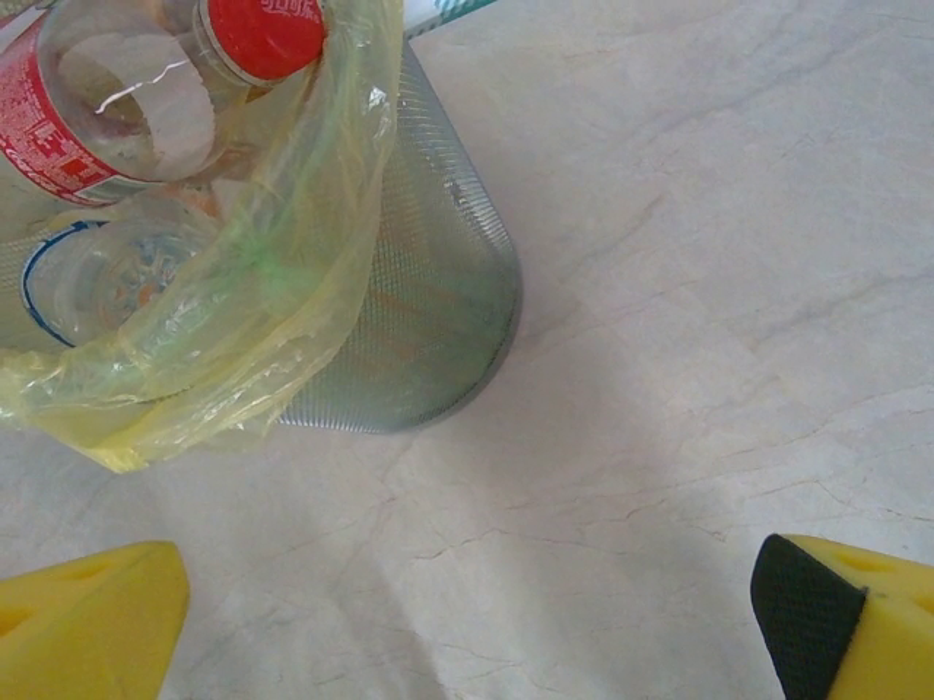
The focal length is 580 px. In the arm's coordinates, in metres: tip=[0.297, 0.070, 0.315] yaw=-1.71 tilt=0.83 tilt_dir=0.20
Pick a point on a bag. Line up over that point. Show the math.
Bag: at (209, 360)
Spot straight below the gripper: (633, 543)
Error right in the image ≈ -0.105 m
Error up in the image ≈ 0.061 m
Image right, in the arm's axes = (cos(yaw), sin(yaw)) = (cos(-1.71), sin(-1.71)) = (-0.139, -0.990)
Image up, in the arm's axes = (-sin(yaw), cos(yaw)) = (0.990, -0.139)
Move = error right × image right + error up × image up = -0.105 × (-0.139, -0.990) + 0.061 × (0.990, -0.139) = (0.075, 0.095) m
Goal = tip + move = (0.297, 0.070) + (0.075, 0.095) = (0.372, 0.165) m
Length of the move = √(0.075² + 0.095²) = 0.121 m
Lined up already (within 0.02 m)? 0.121 ≥ 0.02, so no
